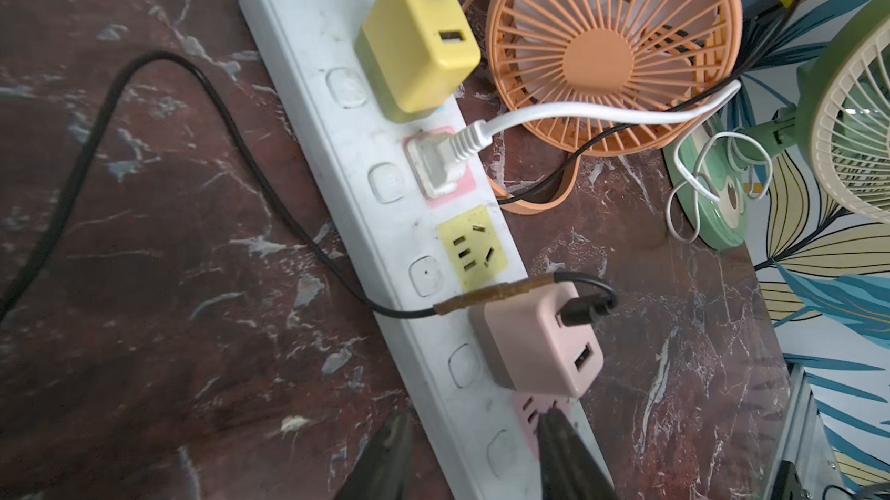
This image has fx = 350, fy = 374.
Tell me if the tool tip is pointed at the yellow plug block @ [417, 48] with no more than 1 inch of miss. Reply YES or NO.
NO
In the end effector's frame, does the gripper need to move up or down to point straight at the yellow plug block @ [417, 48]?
Move the gripper up.
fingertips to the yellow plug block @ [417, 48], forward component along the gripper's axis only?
Close to 3.3 inches.
